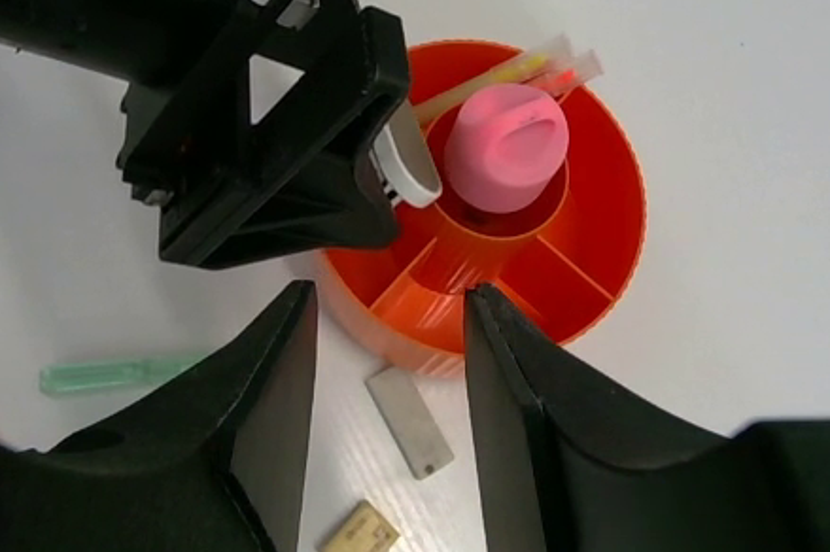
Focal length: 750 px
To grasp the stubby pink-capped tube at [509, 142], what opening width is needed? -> From the image, the width of the stubby pink-capped tube at [509, 142] is estimated at 4.0 cm.
